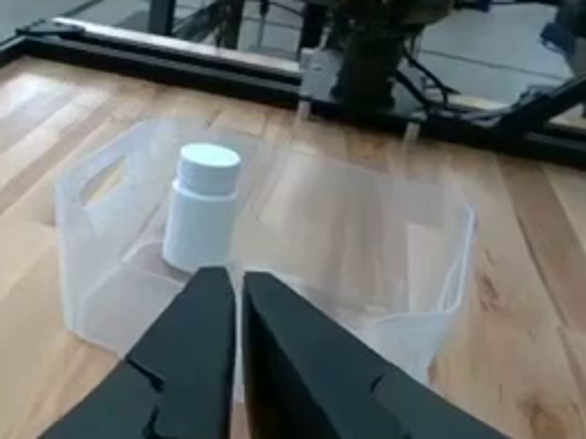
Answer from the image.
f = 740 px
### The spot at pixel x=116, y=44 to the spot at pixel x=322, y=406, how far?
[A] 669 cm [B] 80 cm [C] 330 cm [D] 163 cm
B

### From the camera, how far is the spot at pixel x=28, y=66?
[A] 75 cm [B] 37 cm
A

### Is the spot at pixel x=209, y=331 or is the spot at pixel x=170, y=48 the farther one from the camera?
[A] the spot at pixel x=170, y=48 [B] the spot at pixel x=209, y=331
A

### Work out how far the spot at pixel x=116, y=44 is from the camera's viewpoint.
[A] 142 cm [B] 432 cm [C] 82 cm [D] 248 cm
C

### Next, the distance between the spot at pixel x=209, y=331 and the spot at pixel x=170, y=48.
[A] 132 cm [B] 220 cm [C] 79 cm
C

